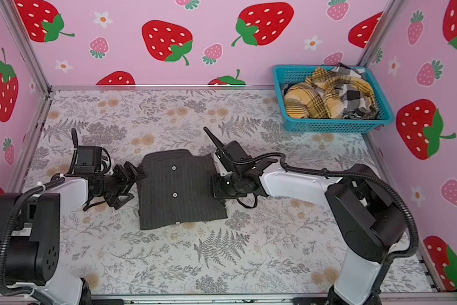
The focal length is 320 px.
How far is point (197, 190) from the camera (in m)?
0.94
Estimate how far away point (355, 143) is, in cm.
107.5
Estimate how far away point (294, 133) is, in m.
1.10
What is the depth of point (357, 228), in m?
0.49
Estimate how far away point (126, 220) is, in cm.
90.9
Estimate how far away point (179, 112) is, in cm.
116.1
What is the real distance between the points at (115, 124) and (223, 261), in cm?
57.1
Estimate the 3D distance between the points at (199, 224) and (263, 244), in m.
0.18
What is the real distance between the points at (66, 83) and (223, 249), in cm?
83.5
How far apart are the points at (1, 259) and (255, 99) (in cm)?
97.7
